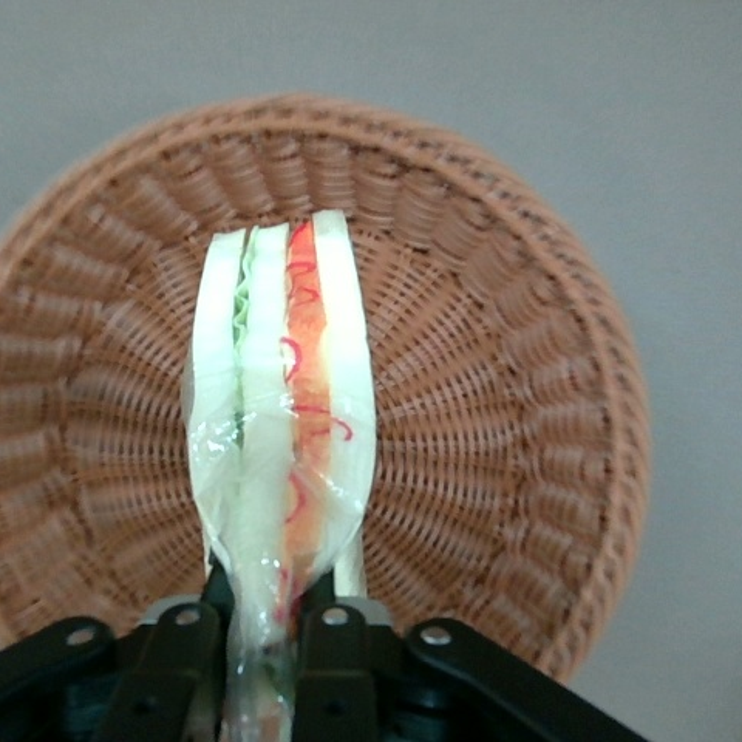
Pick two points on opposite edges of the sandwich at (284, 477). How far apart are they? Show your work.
Actual size ~ 4.4 cm
Endpoints: (192, 485), (375, 470)
Size in the image = sqrt((375 - 192)**2 + (485 - 470)**2) = 184 px
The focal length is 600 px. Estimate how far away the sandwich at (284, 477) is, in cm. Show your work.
Distance = focal length * actual size / size in the image = 600 * 4.4 / 184 = 14.3 cm
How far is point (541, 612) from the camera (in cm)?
25.5
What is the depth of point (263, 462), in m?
0.142
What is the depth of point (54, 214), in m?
0.235
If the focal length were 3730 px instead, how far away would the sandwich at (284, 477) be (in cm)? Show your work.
Distance = focal length * actual size / size in the image = 3730 * 4.4 / 184 = 89.2 cm
